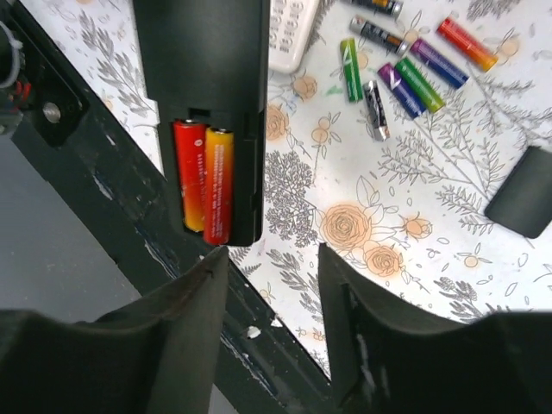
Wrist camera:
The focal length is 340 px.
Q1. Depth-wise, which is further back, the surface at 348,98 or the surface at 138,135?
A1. The surface at 138,135 is the more distant one.

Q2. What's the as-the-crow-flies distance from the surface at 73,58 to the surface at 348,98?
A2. It comes to 0.266 m.

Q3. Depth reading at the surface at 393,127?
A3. 0.249 m or so.

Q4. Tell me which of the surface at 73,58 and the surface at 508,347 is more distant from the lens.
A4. Looks like the surface at 73,58.

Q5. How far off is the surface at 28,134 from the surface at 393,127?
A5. About 0.379 m apart.

